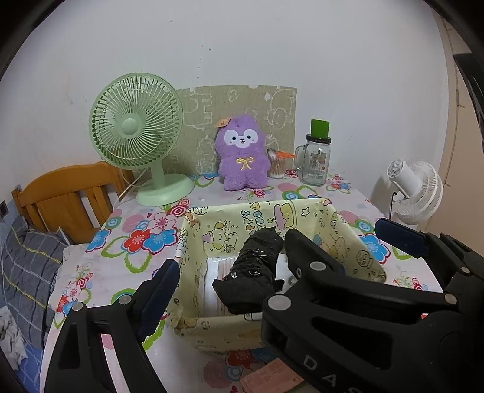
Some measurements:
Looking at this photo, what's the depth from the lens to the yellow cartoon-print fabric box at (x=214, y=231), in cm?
24.9 cm
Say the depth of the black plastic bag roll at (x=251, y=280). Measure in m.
0.149 m
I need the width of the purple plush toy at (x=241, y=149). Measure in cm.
12.7 cm
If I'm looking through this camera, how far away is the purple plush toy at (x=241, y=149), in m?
0.460 m
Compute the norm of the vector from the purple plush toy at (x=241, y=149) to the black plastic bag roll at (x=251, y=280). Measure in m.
0.379 m
